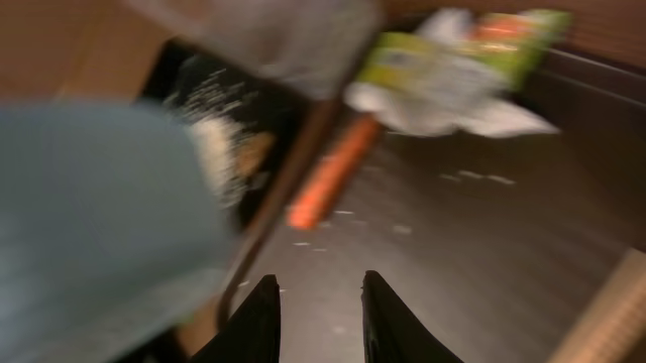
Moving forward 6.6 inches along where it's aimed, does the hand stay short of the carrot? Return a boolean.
True

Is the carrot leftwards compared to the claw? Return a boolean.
False

